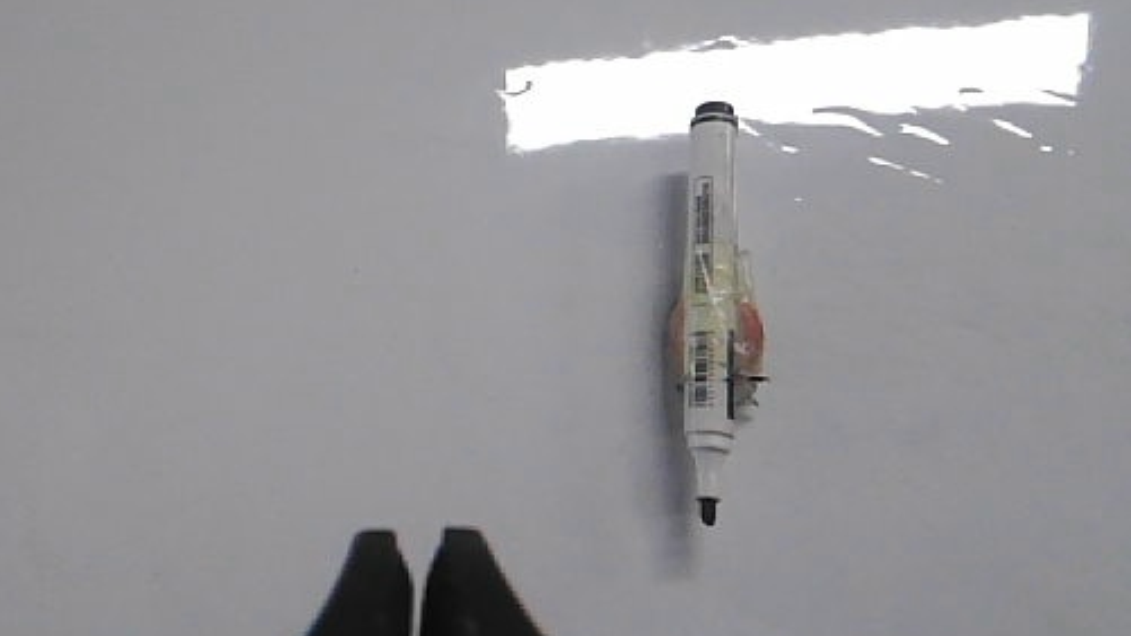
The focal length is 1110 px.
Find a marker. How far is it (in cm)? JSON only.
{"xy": [714, 280], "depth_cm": 34.0}
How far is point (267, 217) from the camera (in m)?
0.377
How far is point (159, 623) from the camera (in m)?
0.326
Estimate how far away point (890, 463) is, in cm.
34.6
